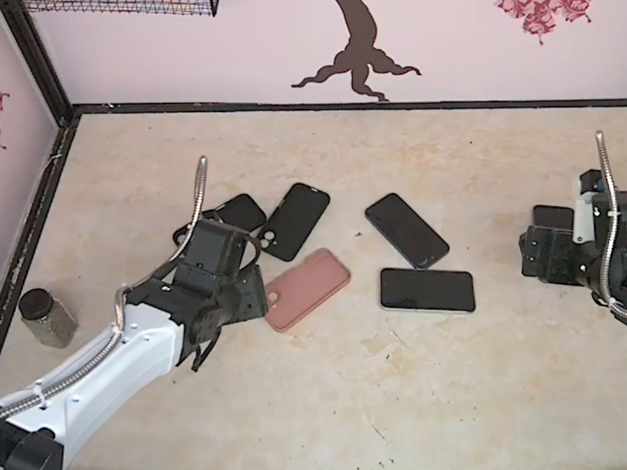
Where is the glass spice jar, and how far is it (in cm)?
(39, 311), 85.8 cm
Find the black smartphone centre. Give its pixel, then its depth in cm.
(391, 215), 108.2 cm
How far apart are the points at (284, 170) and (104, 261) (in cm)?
33.9
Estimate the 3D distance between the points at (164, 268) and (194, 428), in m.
0.297
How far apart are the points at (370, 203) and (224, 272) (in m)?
0.431
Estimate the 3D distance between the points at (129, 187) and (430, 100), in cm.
60.0
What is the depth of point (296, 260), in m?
1.018
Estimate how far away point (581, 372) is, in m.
0.904
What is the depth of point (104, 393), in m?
0.514
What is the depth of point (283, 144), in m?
1.184
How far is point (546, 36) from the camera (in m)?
1.185
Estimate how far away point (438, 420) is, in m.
0.859
